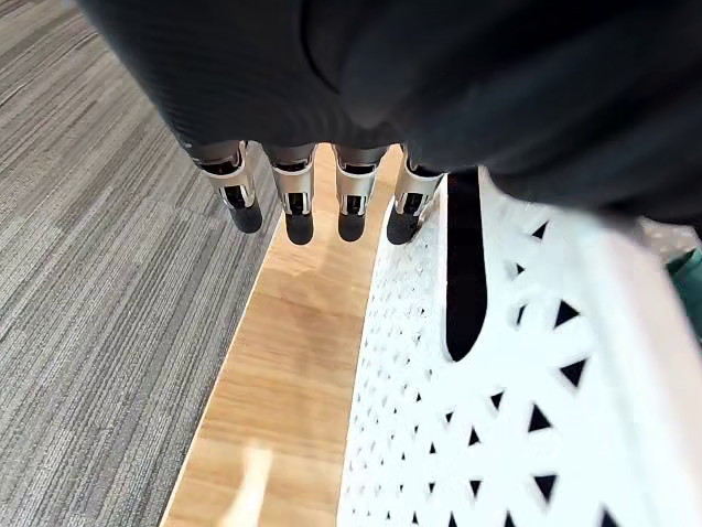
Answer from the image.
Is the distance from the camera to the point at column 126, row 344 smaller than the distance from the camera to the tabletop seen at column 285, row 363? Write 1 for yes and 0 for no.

0

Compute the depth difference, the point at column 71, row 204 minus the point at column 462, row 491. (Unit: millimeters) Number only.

808

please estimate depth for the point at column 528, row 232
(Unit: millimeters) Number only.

75

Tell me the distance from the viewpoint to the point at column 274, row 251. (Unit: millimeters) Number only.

251

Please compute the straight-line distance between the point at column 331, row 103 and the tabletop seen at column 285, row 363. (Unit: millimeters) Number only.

180

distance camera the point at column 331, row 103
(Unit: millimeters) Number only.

66

